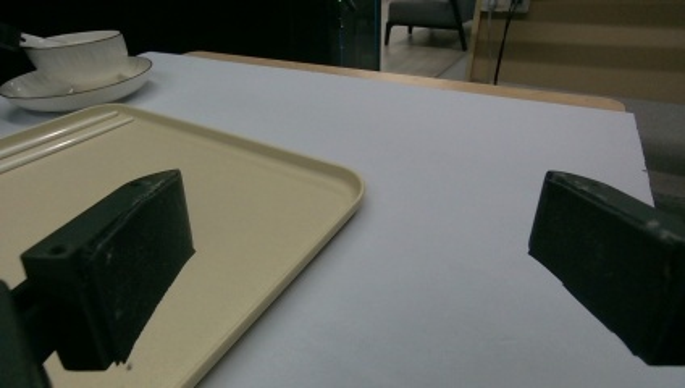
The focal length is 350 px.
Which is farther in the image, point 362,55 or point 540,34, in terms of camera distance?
point 362,55

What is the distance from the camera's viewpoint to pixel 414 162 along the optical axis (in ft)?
1.01

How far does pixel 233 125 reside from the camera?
390mm

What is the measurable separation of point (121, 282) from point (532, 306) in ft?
0.62

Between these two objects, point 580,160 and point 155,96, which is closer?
point 580,160

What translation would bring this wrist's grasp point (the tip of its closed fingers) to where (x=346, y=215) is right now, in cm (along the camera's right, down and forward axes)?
(-0.6, 0.8, 12.2)

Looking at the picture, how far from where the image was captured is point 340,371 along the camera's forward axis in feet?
0.53

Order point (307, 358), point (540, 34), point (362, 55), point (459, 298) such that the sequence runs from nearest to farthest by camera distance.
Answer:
point (307, 358) < point (459, 298) < point (540, 34) < point (362, 55)

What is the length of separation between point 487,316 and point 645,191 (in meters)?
0.17

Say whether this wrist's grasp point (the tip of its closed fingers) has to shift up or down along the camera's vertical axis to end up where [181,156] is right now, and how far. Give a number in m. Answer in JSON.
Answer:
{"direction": "up", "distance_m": 0.042}

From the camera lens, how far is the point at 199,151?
0.34 meters

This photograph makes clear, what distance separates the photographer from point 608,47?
118.9cm

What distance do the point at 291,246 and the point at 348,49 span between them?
1.70 m

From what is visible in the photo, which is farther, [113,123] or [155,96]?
[155,96]

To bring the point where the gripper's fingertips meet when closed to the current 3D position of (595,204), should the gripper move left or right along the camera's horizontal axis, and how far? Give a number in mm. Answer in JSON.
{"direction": "right", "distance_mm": 45}

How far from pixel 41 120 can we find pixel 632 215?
56.9 centimetres

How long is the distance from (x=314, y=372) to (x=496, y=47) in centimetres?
149.8

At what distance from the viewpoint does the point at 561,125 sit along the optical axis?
1.138 feet

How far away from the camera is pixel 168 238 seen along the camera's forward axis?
0.262 ft

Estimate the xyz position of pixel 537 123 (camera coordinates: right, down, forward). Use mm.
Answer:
(198, -71, 354)

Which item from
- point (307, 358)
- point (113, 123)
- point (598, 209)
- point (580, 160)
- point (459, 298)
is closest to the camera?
point (598, 209)

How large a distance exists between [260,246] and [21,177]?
26.0 cm

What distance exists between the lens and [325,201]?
0.855 feet

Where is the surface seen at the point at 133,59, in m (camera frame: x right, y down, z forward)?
(-0.313, -0.202, 0.522)

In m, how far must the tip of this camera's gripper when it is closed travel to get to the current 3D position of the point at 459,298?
0.11

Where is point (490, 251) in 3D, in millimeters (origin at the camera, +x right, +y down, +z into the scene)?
(91, 36, 215)

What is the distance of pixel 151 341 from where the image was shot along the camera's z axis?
0.18 m
